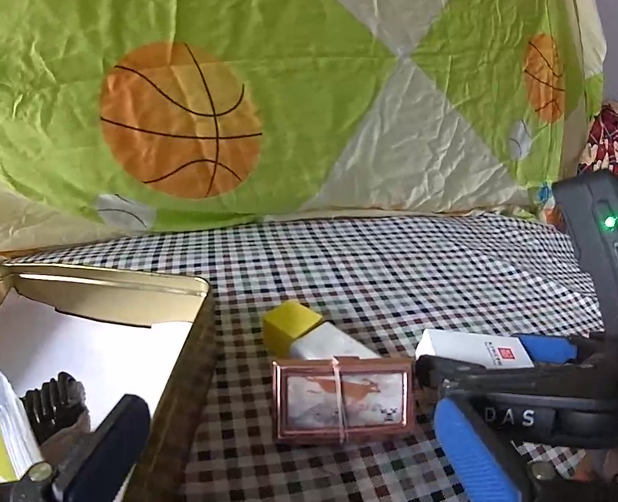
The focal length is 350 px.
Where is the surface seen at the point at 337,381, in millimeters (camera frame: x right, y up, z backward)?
(14, -62, -157)

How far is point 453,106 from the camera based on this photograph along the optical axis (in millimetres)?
393

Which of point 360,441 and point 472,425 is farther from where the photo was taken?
point 360,441

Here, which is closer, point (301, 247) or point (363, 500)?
point (363, 500)

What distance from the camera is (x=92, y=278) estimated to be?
203mm

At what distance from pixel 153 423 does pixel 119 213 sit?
0.278 metres

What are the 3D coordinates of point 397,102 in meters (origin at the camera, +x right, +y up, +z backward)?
(0.101, 0.173, -0.365)

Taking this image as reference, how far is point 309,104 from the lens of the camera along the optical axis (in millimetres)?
331

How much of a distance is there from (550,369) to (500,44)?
46.9 centimetres

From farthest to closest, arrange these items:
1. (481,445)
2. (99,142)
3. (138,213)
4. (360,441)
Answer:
1. (138,213)
2. (99,142)
3. (360,441)
4. (481,445)

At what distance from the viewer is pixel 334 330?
213 millimetres

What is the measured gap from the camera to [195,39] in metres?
0.261

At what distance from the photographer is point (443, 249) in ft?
1.247

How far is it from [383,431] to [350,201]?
0.299m

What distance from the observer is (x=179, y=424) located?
12.9cm

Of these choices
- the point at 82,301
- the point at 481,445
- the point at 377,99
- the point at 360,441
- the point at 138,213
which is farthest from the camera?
the point at 377,99

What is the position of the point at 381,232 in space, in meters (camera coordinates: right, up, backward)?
(0.086, 0.023, -0.406)

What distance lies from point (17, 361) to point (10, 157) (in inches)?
8.13

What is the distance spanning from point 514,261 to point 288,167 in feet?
0.954

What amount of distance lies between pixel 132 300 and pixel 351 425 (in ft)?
0.519

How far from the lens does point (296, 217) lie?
40.2cm

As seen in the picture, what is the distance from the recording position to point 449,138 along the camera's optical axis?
1.348 ft

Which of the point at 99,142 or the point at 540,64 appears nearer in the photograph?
the point at 99,142
